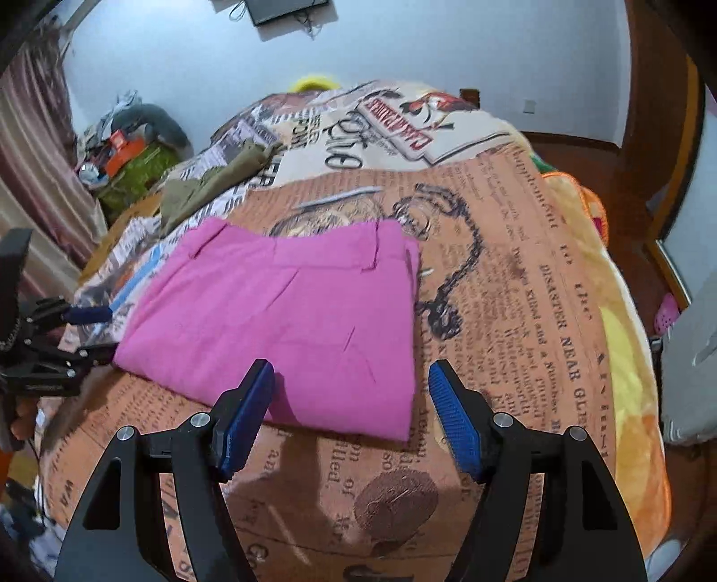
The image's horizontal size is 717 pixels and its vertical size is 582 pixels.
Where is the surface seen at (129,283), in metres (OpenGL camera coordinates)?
(-0.290, 0.019, -0.277)

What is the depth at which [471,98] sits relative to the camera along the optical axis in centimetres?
68.3

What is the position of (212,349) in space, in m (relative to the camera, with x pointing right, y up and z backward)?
(-0.082, -0.031, -0.148)

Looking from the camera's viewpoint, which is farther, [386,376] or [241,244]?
[241,244]

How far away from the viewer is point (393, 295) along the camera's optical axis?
0.163 metres

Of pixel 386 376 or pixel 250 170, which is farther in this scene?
pixel 250 170

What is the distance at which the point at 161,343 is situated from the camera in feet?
0.503

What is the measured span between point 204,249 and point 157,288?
0.055m

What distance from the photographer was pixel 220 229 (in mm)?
234

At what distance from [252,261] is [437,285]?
141 millimetres

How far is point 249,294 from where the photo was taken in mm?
179

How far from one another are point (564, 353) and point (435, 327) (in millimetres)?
104

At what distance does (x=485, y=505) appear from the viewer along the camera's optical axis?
4.3 centimetres

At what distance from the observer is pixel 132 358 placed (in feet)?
0.489

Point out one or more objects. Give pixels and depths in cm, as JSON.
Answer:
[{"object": "bed", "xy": [516, 292], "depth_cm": 19.3}, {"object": "pink pants", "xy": [278, 323], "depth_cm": 15.9}, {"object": "olive green garment", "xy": [210, 183], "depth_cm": 39.8}]

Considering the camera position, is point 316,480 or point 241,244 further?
point 241,244

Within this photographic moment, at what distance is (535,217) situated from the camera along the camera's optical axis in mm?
229

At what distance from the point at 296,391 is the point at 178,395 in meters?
0.085
